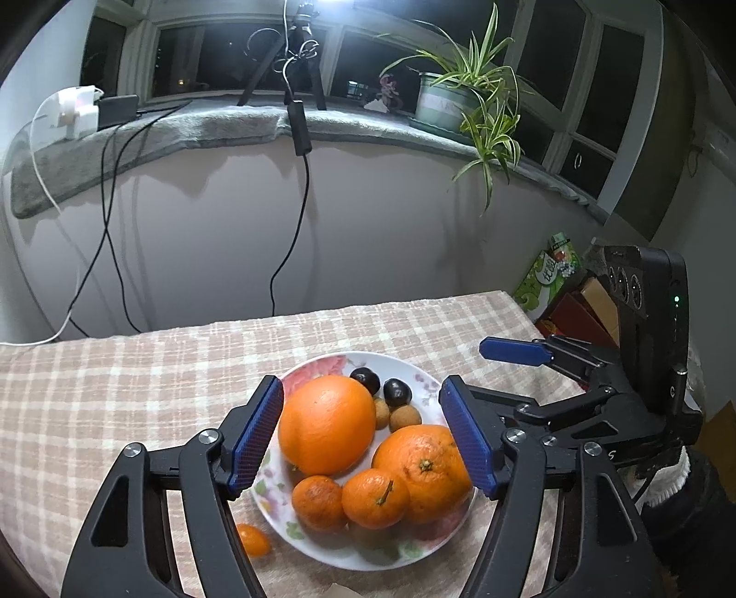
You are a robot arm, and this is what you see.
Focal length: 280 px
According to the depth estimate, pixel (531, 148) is 138.4 centimeters from the camera.
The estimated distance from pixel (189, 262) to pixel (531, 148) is 194.5 centimeters.
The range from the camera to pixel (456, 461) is 15.1 centimeters.
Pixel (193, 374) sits 22.3 centimeters from the camera.
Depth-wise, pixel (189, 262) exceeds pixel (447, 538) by 22.0 centimeters.
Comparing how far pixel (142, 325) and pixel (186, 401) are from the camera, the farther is pixel (142, 325).
